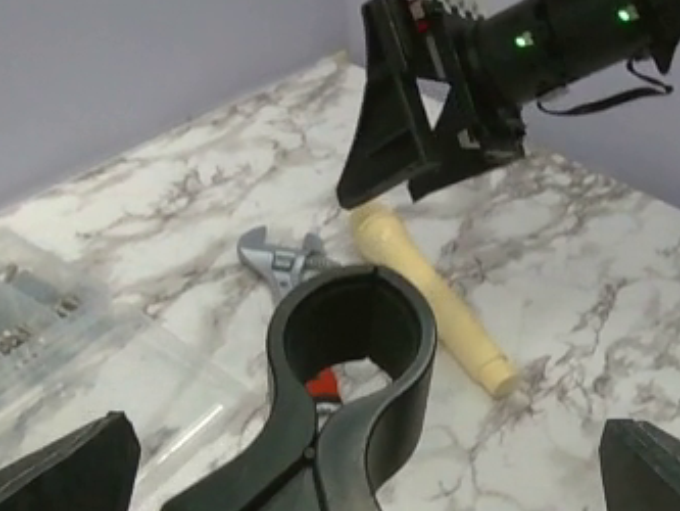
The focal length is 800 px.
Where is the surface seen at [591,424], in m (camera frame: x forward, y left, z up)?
(0.605, -0.197, -0.132)

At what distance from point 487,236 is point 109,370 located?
14.88 inches

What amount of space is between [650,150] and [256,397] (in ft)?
1.75

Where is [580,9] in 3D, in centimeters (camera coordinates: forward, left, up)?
(44.1, -13.2, 13.4)

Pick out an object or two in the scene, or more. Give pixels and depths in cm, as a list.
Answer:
- empty clip [342, 454]: 18.1 cm

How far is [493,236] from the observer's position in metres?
0.79

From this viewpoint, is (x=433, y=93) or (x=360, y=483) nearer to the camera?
(x=360, y=483)

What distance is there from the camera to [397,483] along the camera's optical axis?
1.831 feet

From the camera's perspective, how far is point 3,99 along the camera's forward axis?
77.2 centimetres

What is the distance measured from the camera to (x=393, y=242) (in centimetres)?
71.6

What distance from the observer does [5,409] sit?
0.60 metres

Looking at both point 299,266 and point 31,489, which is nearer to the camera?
point 31,489

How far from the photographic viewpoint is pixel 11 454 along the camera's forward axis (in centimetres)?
57.2

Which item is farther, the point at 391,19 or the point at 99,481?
the point at 391,19

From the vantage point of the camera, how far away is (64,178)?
2.797 feet

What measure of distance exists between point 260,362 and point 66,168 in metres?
0.34

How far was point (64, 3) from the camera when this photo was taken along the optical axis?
2.561ft

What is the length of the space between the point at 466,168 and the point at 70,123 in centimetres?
45.4
